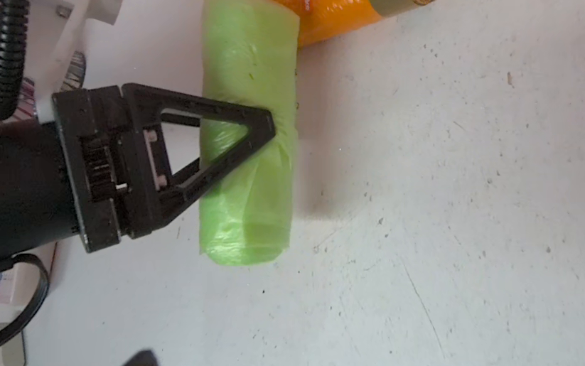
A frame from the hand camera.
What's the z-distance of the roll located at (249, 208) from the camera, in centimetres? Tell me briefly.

The roll located at (249, 208) appears at a camera distance of 28.7 cm.

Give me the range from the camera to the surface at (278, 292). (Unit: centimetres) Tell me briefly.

The distance between the lens and the surface at (278, 292) is 36.2 cm.

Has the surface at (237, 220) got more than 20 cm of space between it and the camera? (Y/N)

Y

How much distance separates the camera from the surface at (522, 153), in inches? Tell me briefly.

From the lens, the surface at (522, 153) is about 9.6 in away.

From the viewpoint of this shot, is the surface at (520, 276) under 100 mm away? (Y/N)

N

